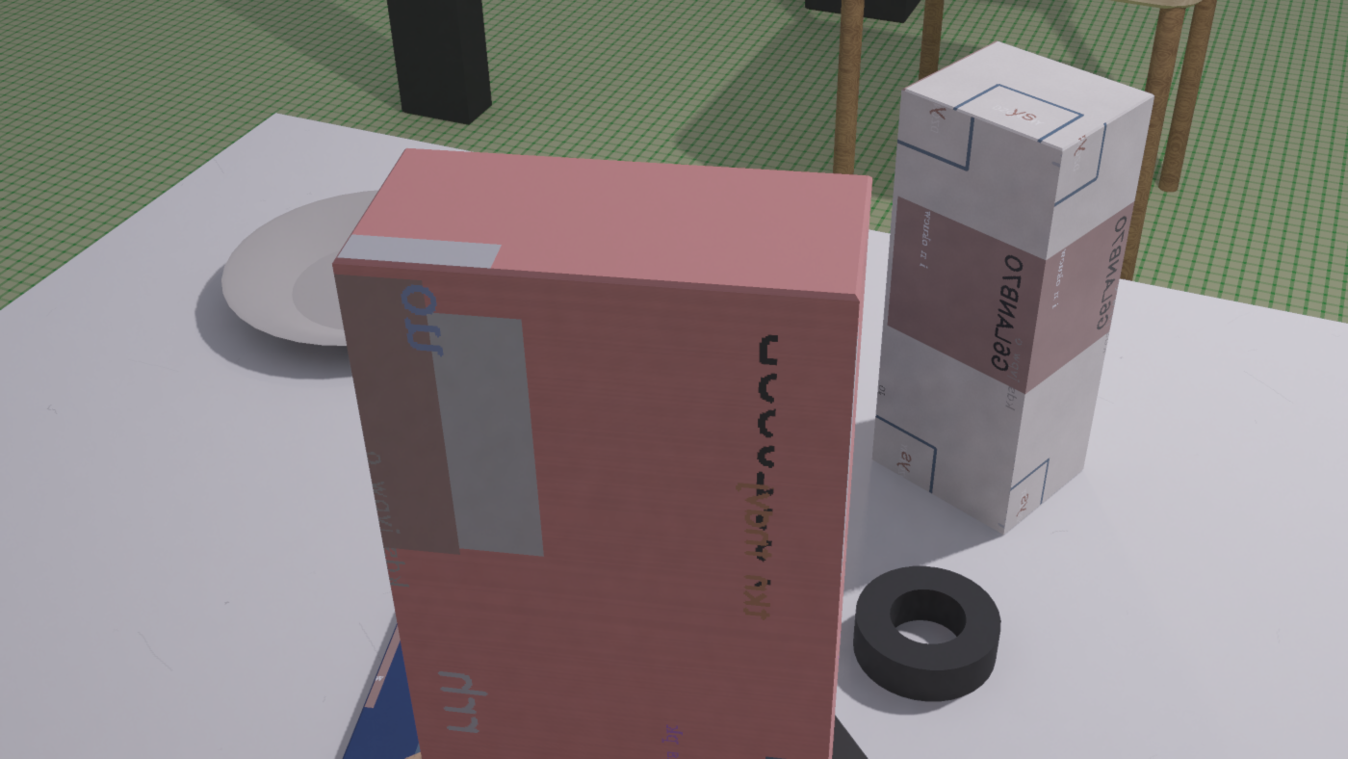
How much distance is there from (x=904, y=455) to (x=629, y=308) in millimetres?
495

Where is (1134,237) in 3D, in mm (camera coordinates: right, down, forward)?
(573, -176, 1853)

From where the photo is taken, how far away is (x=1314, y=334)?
823mm

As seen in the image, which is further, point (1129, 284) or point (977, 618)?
point (1129, 284)

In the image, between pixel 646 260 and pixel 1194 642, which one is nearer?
pixel 646 260

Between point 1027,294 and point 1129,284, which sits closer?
point 1027,294

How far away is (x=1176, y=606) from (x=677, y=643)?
0.433 metres

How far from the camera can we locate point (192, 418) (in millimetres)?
780

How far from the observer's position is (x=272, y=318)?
32.67 inches

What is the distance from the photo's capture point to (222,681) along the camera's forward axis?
633mm

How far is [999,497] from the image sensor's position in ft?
2.256

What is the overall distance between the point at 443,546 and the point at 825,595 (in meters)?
0.073

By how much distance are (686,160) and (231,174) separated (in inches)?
54.01

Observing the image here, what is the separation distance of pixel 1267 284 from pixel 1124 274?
0.257 m

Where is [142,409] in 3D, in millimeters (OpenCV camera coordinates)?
(-281, 16, 787)

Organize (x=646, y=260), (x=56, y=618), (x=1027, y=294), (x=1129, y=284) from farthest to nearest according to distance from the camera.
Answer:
(x=1129, y=284)
(x=56, y=618)
(x=1027, y=294)
(x=646, y=260)

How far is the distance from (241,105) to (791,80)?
3.039ft

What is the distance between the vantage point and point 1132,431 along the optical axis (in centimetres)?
75.8

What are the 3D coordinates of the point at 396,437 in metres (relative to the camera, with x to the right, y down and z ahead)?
(-0.050, 0.011, 0.270)

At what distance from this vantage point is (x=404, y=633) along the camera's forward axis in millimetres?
301

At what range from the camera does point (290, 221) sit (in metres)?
0.907

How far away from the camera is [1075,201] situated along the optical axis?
60.4 centimetres

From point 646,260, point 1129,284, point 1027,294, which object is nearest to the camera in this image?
point 646,260
